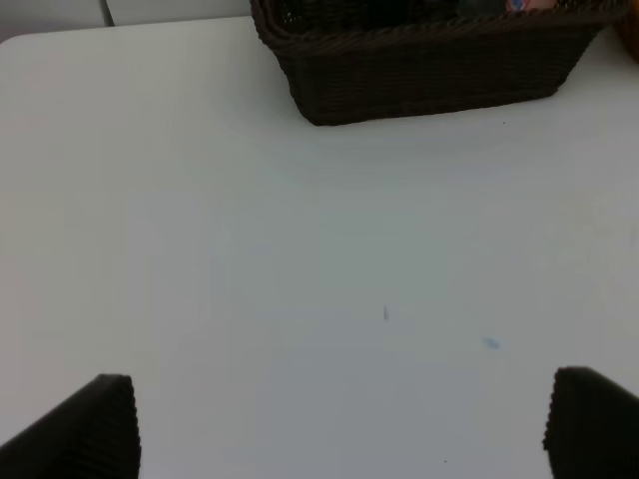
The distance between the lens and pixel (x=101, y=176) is 20.0 inches.
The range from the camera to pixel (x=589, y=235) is 18.3 inches.
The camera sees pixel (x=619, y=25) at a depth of 23.5 inches.
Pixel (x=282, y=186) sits 19.7 inches from the camera.
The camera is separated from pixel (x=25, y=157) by 20.6 inches.
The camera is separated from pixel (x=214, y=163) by 20.3 inches.
